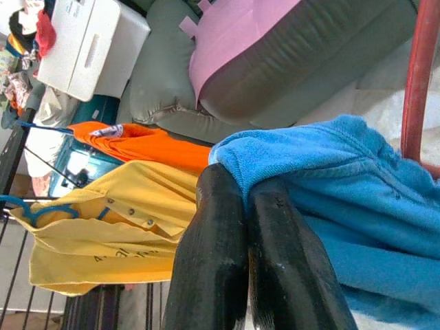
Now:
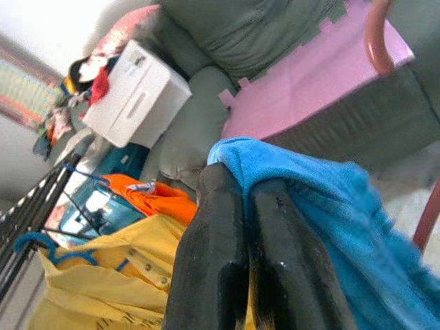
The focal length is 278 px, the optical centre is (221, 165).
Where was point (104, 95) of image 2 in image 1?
[53, 45]
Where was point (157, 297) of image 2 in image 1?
[146, 235]
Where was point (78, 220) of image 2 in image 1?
[65, 185]
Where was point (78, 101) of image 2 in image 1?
[31, 61]
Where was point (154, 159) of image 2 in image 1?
[125, 107]
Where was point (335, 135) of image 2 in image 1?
[305, 43]
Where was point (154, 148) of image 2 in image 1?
[123, 96]
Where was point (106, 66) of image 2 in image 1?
[45, 9]
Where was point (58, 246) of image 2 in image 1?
[31, 204]
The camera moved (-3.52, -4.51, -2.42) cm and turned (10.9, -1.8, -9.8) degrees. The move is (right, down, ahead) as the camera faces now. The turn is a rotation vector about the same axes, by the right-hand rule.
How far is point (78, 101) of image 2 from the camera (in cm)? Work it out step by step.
Same point in image 1: (31, 61)
Lens distortion: small
With the camera's turn undone = (31, 61) rotated by (-10.9, 1.8, 9.8) degrees = (69, 92)
Shift in x = 69 − 78 = -9 px, too small to triangulate
Estimated depth ≈ 144.8 cm
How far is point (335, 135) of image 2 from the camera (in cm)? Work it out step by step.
Same point in image 1: (305, 43)
Lens distortion: small
With the camera's turn undone = (305, 43) rotated by (-10.9, 1.8, 9.8) degrees = (324, 116)
Shift in y = 116 − 135 = -19 px
Pixels from centre = 116 − 165 = -49 px
Depth = (focal length × move down − pixels from centre × move ahead) / shift = (278 × (-4.51) − (-49) × (-2.42)) / (-19) = (-1253.78 − 118.58) / (-19) = -1372.36 / (-19) = 72.2 cm
